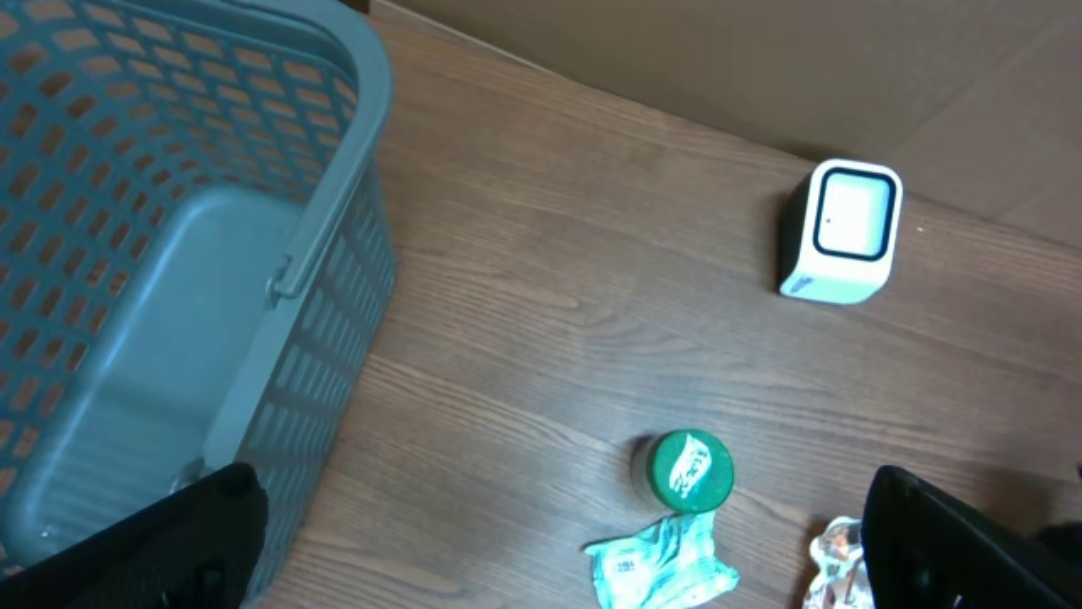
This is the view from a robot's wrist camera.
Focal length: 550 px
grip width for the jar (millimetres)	63
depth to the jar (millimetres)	434
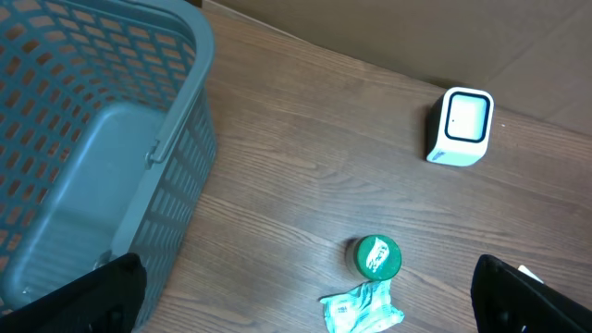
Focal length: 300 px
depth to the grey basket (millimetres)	531
